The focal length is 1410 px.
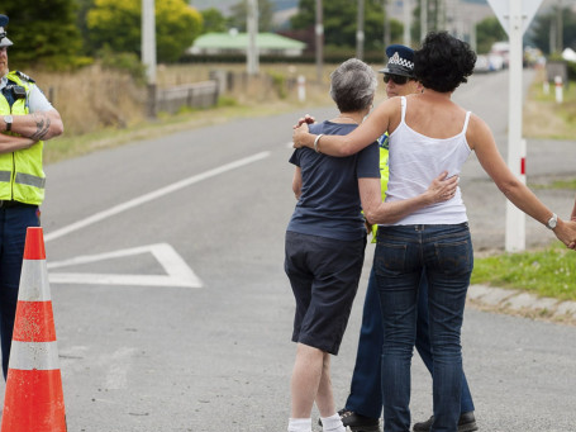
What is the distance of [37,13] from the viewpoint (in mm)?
35242

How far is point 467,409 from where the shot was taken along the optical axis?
22.0 feet

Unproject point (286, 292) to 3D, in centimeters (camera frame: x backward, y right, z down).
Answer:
(-1186, -1, 64)

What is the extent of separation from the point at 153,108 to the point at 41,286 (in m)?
31.1

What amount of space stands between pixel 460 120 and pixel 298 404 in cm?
143

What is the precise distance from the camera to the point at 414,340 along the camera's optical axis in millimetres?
6174

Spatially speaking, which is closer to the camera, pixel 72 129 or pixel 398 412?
pixel 398 412

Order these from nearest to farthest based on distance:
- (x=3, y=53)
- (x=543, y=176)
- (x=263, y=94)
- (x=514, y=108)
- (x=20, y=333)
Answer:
(x=20, y=333)
(x=3, y=53)
(x=514, y=108)
(x=543, y=176)
(x=263, y=94)

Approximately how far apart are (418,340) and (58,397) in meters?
1.79

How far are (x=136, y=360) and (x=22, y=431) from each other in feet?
9.81

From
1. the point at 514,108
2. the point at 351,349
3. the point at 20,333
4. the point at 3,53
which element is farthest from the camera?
the point at 514,108

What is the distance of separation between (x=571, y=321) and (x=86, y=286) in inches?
161

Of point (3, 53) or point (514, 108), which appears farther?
point (514, 108)

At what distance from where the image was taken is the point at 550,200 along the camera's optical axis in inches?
710

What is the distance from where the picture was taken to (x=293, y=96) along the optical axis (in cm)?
5889

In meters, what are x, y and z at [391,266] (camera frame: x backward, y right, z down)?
(-6.04, 0.45, 0.22)

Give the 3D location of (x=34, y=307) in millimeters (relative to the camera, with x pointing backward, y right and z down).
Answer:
(-6000, -1067, 384)

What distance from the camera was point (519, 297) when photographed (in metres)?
11.3

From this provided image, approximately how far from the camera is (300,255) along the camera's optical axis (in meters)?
6.23

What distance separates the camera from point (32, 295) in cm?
601

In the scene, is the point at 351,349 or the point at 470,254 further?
the point at 351,349

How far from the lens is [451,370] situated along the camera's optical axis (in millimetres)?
6077

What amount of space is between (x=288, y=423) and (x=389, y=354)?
0.94 meters
